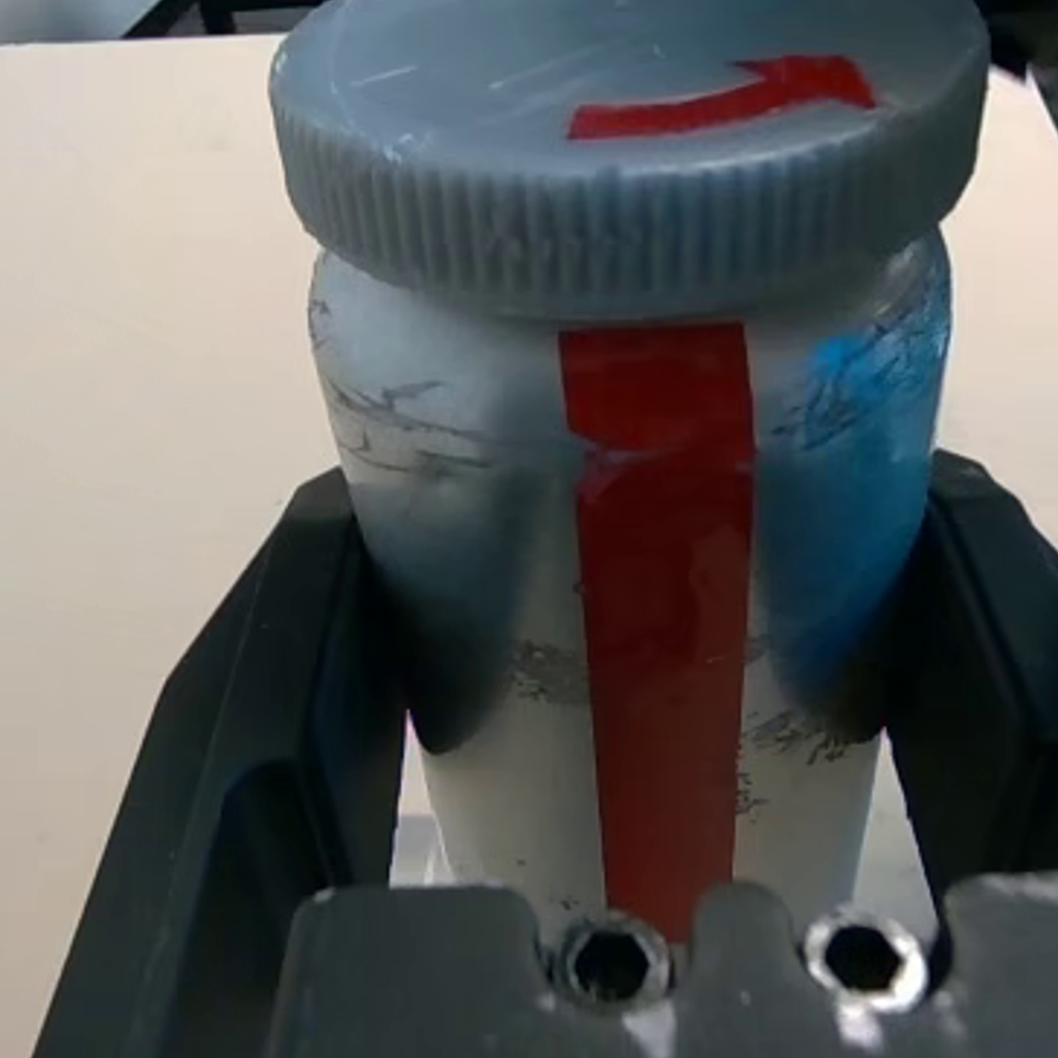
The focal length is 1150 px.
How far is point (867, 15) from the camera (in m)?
0.10
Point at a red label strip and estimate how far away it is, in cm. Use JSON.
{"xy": [661, 608], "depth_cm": 9.8}
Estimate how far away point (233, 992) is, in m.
0.08
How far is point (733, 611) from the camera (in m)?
0.10
